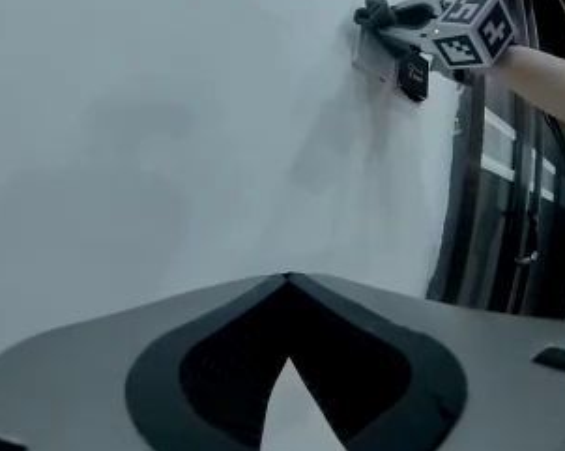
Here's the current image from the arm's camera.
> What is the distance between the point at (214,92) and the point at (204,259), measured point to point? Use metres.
0.201
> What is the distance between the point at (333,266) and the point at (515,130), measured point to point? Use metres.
1.220
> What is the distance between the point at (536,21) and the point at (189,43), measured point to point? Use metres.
1.975
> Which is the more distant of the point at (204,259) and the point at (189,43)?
point at (204,259)
